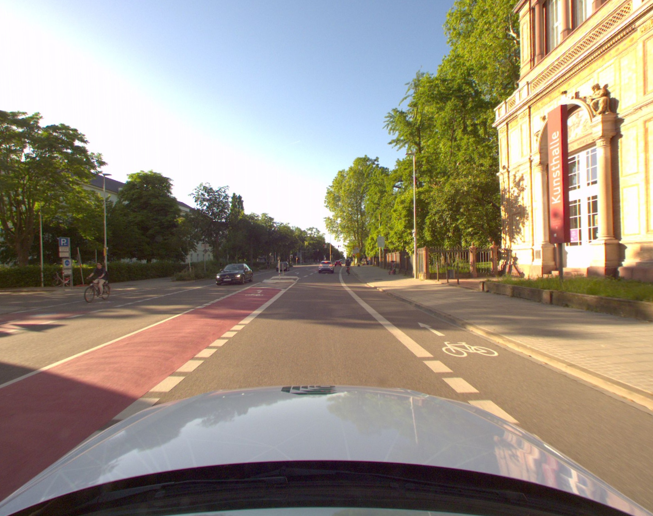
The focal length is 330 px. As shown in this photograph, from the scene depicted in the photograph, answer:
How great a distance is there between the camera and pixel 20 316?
9.77 meters

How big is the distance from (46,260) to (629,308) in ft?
129

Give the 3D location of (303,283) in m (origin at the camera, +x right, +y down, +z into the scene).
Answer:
(-1.60, 1.67, 21.81)

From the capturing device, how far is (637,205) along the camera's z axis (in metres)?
12.8

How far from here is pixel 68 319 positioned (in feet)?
29.0

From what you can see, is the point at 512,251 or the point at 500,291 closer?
the point at 500,291

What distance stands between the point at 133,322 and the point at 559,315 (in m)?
10.0

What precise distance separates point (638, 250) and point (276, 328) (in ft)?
44.9

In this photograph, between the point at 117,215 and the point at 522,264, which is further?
the point at 117,215

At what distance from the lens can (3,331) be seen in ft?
23.8

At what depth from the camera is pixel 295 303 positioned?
37.2 ft

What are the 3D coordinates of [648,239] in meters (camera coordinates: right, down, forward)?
(11.04, -0.62, 12.21)

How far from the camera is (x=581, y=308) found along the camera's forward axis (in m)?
8.67

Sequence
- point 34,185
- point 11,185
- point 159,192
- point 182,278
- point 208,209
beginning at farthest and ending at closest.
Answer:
1. point 159,192
2. point 208,209
3. point 182,278
4. point 34,185
5. point 11,185

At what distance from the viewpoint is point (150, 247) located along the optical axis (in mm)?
37334

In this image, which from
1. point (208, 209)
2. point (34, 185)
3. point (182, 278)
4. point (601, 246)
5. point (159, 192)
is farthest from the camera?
point (159, 192)

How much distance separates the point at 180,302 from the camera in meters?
12.1

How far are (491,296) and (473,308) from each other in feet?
9.18

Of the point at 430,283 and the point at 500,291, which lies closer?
the point at 500,291

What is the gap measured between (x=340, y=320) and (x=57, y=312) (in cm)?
966

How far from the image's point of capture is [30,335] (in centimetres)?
671

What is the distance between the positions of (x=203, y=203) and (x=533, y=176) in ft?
104

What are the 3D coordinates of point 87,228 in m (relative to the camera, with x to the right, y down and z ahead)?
(-19.55, -2.38, 25.57)
